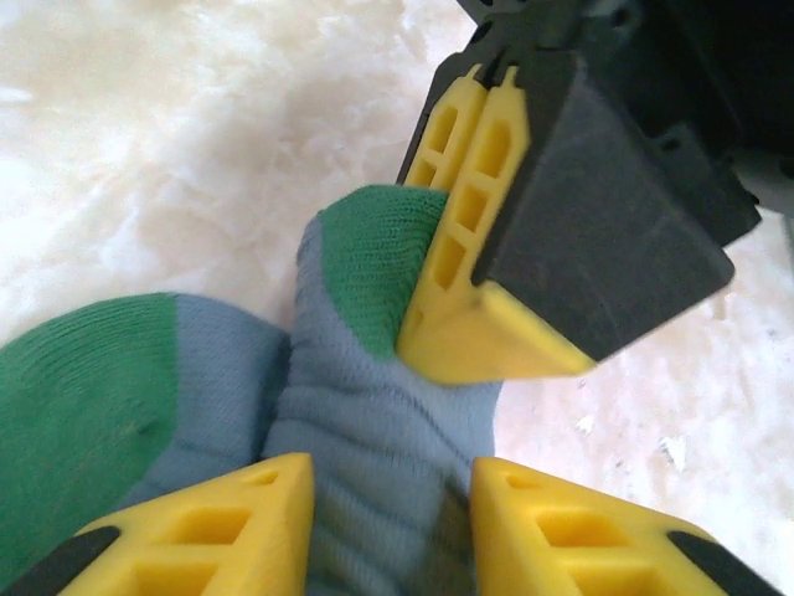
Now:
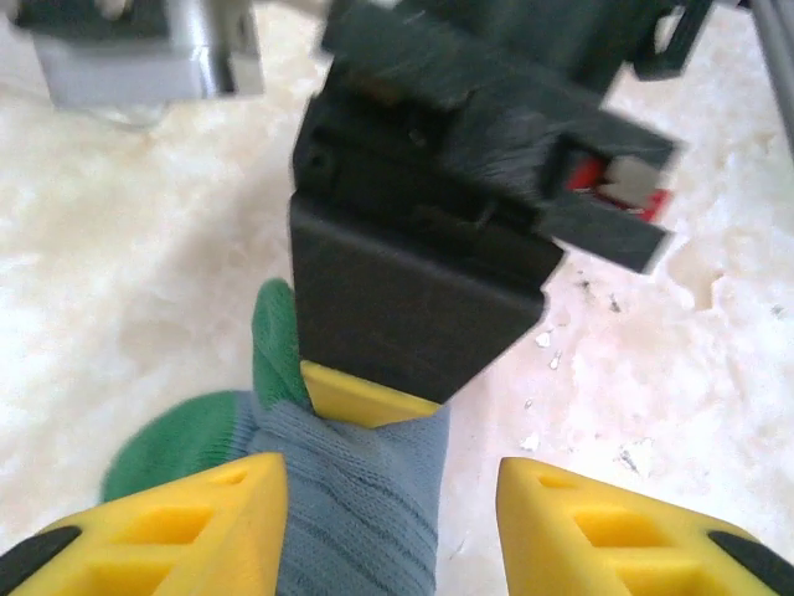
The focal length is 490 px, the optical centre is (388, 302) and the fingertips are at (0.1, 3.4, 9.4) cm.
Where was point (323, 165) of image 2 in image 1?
[626, 23]
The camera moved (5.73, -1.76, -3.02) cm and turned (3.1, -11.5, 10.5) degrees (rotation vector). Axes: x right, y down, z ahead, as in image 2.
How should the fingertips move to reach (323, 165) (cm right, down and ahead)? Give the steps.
Match in image 1: (626, 23)
Lens distortion: small
Corrected for the turn = (626, 23) rotated by (-3.1, 11.5, -10.5) degrees = (690, -23)
Parallax in x = 690 - 323 = 367 px
Pixels from centre = 690 - 388 = 302 px
Depth = (focal length * move right - pixels from centre * move ahead) / parallax = (490 * 5.73 - 302 * (-3.02)) / 367 = (2807.7 - (-912.04)) / 367 = 3719.74 / 367 = 10.1 cm
Right of the camera = (x - centre x) * depth / focal length = (323 - 388) * 10.1 / 490 = -1.3 cm
Down from the camera = (y - centre y) * depth / focal length = (165 - 302) * 10.1 / 490 = -2.8 cm
From the fingertips = (right, down, depth) - fingertips = (-1.3, -2.8, 10.1) - (0.1, 3.4, 9.4) = (-1.4, -6.2, 0.7) cm
Is that point where the fingertips would close? no
